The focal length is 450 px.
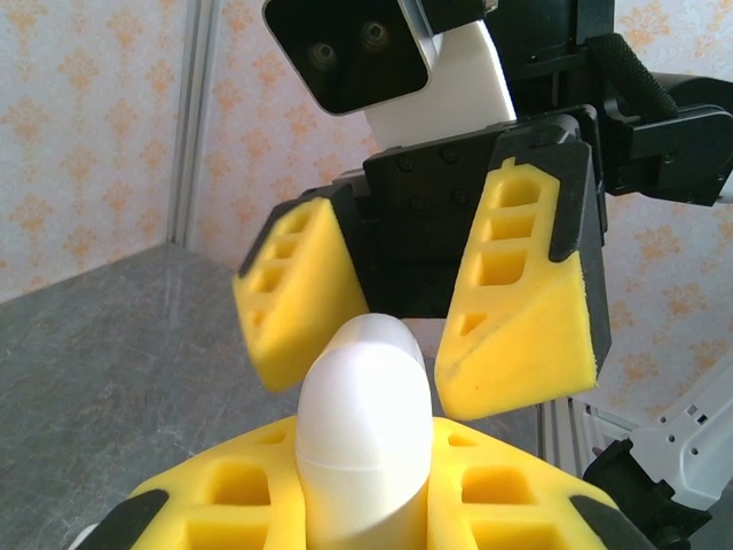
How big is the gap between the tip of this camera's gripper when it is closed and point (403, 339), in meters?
0.026

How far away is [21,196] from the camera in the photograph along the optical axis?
0.578 m

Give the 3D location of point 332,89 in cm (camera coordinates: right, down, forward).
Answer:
(-0.9, -6.2, 15.0)

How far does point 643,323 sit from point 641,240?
12.8 cm

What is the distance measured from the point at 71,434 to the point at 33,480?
5.4 centimetres

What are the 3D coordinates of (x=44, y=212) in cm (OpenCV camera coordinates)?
(-43.8, -8.8, 61.7)

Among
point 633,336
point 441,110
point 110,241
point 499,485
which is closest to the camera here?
point 499,485

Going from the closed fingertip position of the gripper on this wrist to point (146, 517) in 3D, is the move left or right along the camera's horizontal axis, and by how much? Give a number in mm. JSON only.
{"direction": "left", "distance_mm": 31}

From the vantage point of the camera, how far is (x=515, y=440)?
61.1cm

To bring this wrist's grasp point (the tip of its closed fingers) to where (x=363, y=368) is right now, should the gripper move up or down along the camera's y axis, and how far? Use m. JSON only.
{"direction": "up", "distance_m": 0.020}

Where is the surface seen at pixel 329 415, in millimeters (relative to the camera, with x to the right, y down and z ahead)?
(-5, 22, 70)

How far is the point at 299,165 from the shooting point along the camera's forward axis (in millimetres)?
767

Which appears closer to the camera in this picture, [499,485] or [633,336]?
[499,485]

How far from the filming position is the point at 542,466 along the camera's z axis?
0.073 m

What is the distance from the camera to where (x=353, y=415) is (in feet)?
0.226

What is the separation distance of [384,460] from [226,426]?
0.479 meters

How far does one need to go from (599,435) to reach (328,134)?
0.626 metres

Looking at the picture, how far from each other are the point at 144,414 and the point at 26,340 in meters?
0.185

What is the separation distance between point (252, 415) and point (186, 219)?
0.482 meters

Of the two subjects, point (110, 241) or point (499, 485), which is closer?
point (499, 485)

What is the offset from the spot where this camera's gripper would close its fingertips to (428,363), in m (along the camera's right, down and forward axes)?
(0.108, 0.106, 0.630)

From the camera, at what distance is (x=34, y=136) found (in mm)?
566

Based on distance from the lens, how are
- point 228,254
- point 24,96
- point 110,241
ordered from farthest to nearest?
point 228,254, point 110,241, point 24,96

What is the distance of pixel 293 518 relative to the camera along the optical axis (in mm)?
64

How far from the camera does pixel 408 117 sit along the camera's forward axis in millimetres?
159

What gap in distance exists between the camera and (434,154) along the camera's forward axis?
0.489 ft
